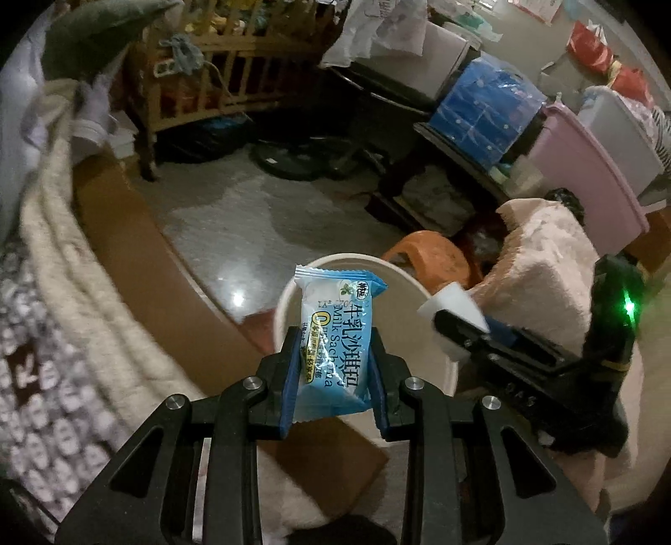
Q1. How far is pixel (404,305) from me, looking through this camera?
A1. about 42.1cm

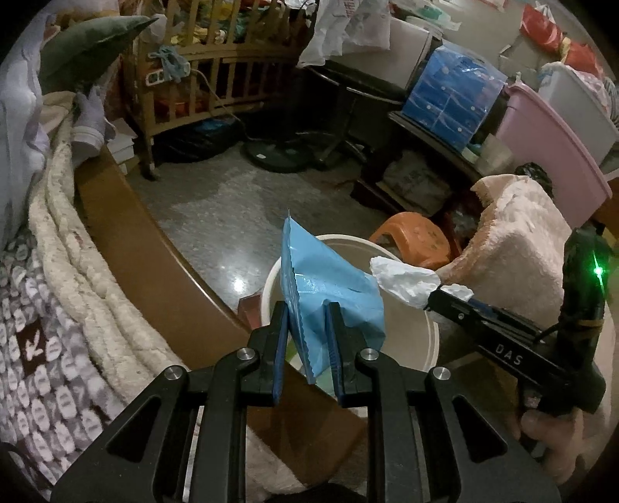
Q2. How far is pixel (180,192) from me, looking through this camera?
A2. about 83.8cm

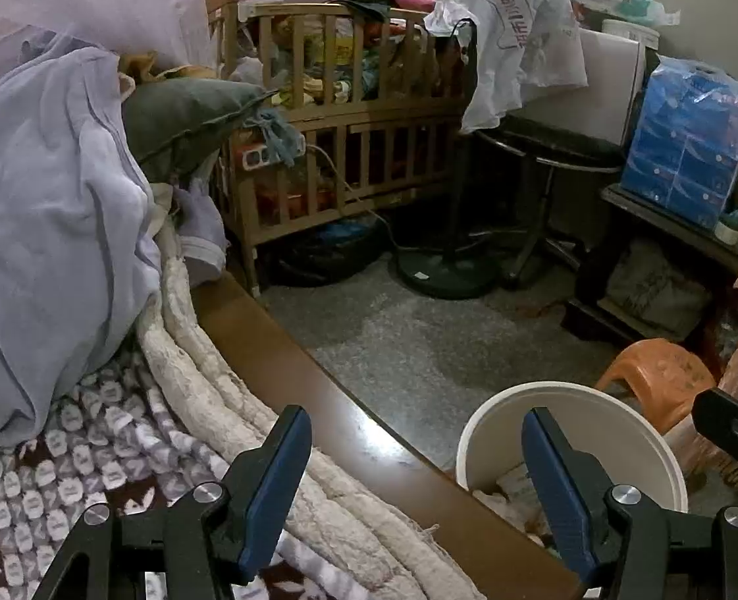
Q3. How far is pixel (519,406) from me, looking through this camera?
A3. about 44.2cm

